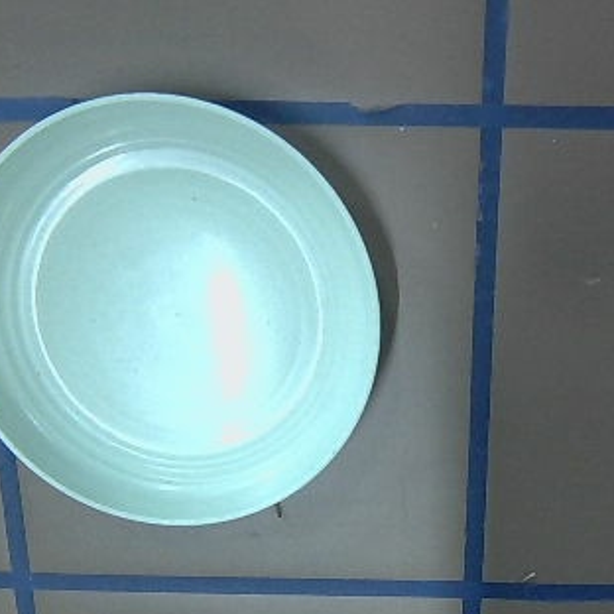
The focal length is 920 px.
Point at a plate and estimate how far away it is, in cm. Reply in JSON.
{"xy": [164, 315], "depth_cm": 43.4}
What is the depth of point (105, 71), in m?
0.407
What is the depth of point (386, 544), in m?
0.475
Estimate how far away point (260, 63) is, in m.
0.405
